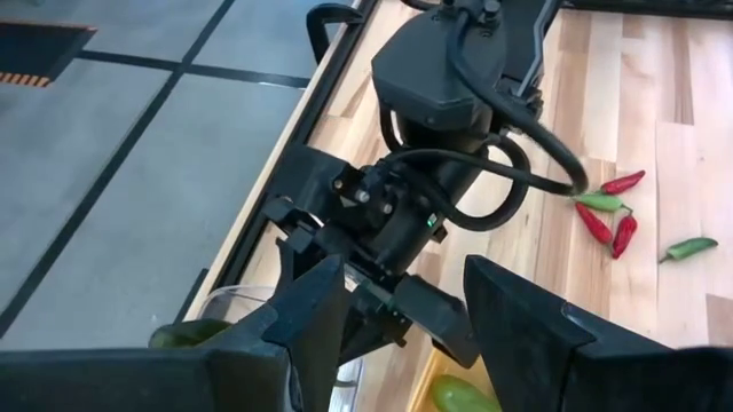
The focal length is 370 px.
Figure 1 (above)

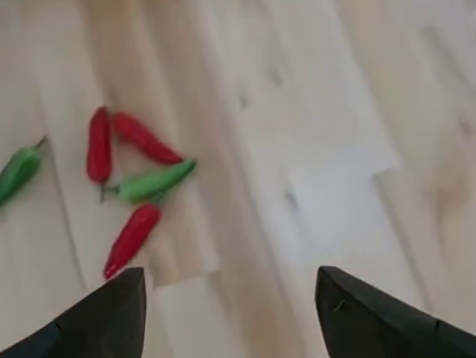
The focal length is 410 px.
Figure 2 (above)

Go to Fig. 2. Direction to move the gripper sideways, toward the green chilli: left.
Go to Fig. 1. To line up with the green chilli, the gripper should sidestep right.
